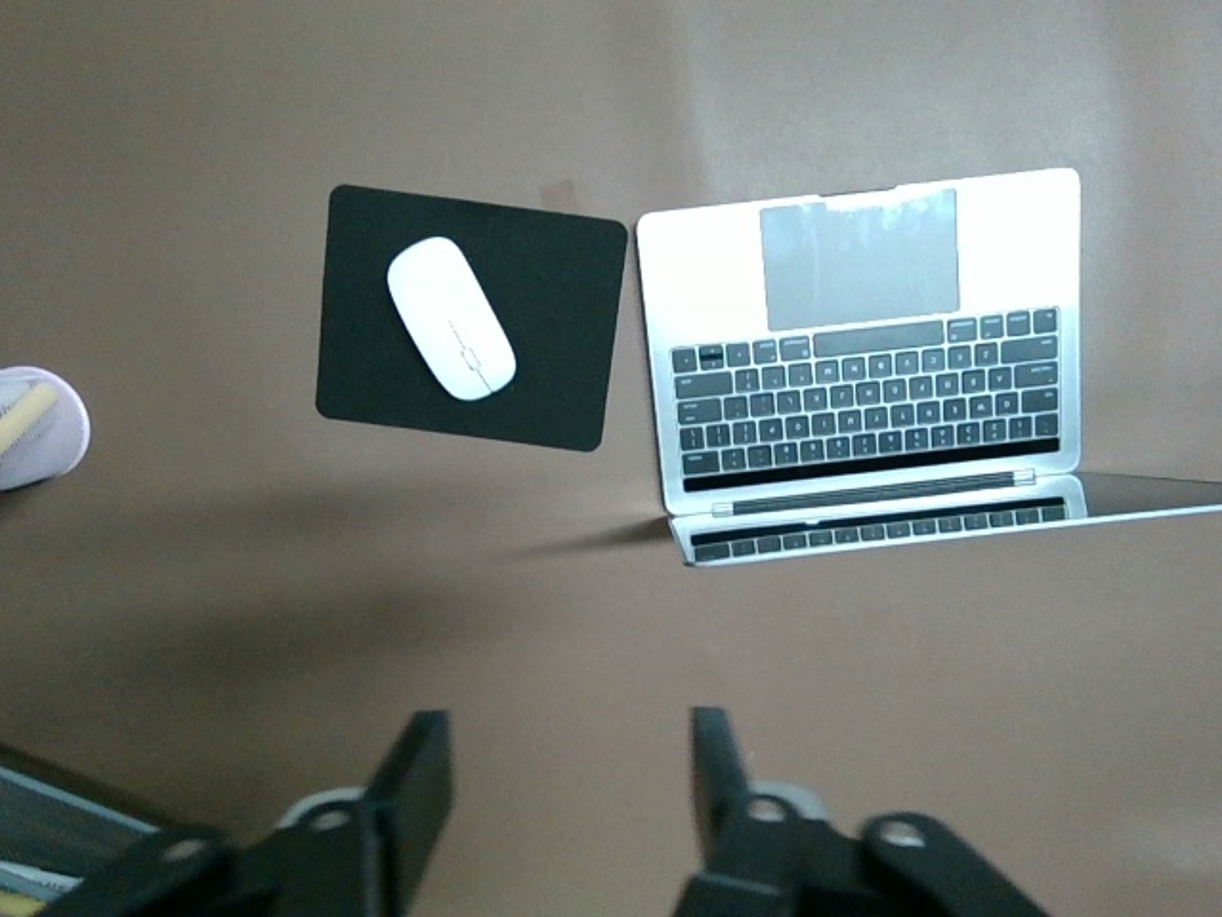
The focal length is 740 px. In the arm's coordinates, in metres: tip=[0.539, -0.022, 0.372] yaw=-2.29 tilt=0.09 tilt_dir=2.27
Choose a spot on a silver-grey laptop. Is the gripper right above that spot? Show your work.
Silver-grey laptop: pixel (863, 354)
Spot straight below the gripper: (609, 459)
Gap right in the picture ≈ 0.180 m
Gap up in the picture ≈ 0.071 m
Picture right, in the arm's axes = (cos(yaw), sin(yaw)) = (cos(-2.29), sin(-2.29)) = (-0.659, -0.752)
Picture up, in the arm's axes = (-sin(yaw), cos(yaw)) = (0.752, -0.659)
Move = gap right × picture right + gap up × picture up = 0.180 × (-0.659, -0.752) + 0.071 × (0.752, -0.659) = (-0.065, -0.182) m
Target = tip + move = (0.539, -0.022) + (-0.065, -0.182) = (0.474, -0.204) m
Distance to move = √((-0.065)² + (-0.182)²) = 0.193 m
Lined up (within 0.02 m)? 0.193 ≥ 0.02, so no
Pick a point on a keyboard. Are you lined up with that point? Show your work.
Keyboard: pixel (884, 396)
Spot straight below the gripper: (609, 459)
Gap right in the picture ≈ 0.196 m
Gap up in the picture ≈ 0.042 m
Picture right, in the arm's axes = (cos(yaw), sin(yaw)) = (cos(-2.29), sin(-2.29)) = (-0.659, -0.752)
Picture up, in the arm's axes = (-sin(yaw), cos(yaw)) = (0.752, -0.659)
Move = gap right × picture right + gap up × picture up = 0.196 × (-0.659, -0.752) + 0.042 × (0.752, -0.659) = (-0.098, -0.175) m
Target = tip + move = (0.539, -0.022) + (-0.098, -0.175) = (0.441, -0.197) m
Distance to move = √((-0.098)² + (-0.175)²) = 0.201 m
Lined up (within 0.02 m)? 0.201 ≥ 0.02, so no
